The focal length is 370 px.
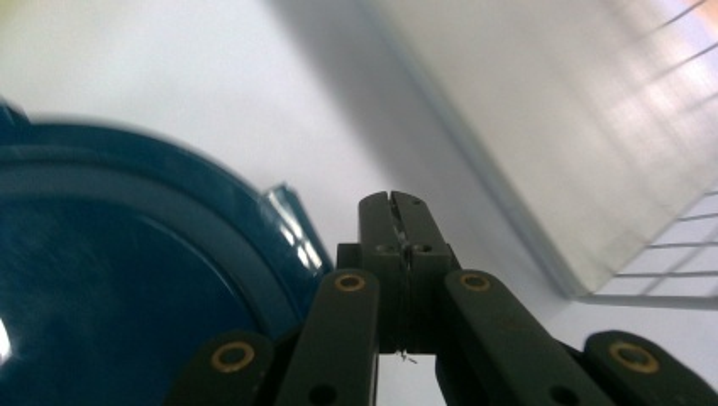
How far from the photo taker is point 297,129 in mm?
176

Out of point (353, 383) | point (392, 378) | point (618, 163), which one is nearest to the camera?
point (353, 383)

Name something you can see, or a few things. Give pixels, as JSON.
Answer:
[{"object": "blue lid", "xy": [127, 279]}]

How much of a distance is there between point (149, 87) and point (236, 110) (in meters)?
0.039

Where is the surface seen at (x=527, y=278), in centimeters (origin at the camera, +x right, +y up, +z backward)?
(8.3, -3.7, -18.1)

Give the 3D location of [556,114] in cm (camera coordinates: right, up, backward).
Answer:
(10.2, 4.5, -18.8)

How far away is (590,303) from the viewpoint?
184mm

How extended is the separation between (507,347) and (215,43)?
0.183 meters

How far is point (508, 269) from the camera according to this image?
0.590 feet

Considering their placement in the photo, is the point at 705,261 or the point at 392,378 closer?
the point at 392,378

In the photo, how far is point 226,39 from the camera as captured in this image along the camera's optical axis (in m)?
0.179

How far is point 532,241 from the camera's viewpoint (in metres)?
0.180

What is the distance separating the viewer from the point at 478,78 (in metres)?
0.184

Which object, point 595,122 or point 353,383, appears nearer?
point 353,383

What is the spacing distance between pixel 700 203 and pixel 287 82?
0.791 feet

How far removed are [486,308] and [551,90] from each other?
0.549ft

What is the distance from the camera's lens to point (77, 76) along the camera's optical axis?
161mm

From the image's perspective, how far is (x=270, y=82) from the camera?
179 millimetres
